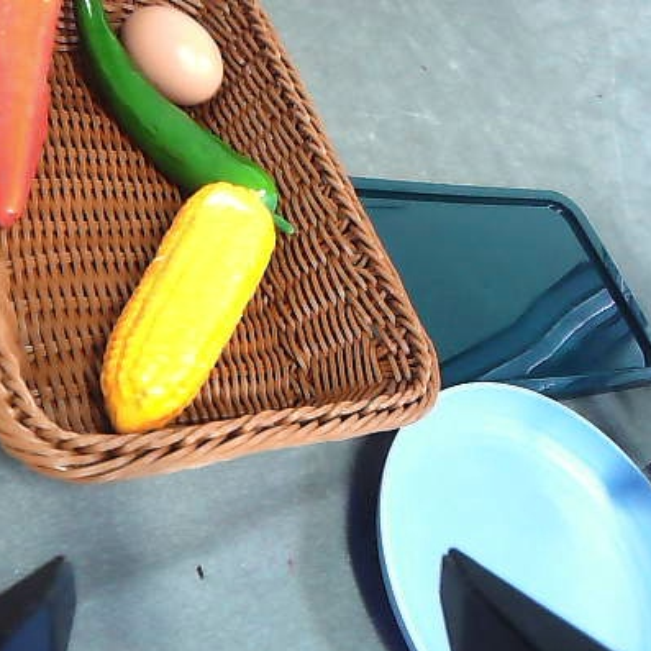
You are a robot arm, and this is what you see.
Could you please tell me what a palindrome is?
A palindrome is a word or phrase that reads the same forwards and backwards.

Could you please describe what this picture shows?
A brown wicker basket holding an egg, a green pepper, an ear of corn and an orange-red item sits on a grey surface near a dark tray and a light blue plate, with dark gripper tips at the bottom edge.

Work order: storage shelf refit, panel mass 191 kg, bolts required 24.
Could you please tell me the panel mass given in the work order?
191 kg

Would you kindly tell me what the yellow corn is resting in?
The yellow corn is resting in the brown wicker basket.

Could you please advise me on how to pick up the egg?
Grip it gently around its sides with light, even pressure, in case it is fragile.

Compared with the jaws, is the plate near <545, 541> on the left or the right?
right

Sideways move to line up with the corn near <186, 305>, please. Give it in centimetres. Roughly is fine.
left: 3 centimetres

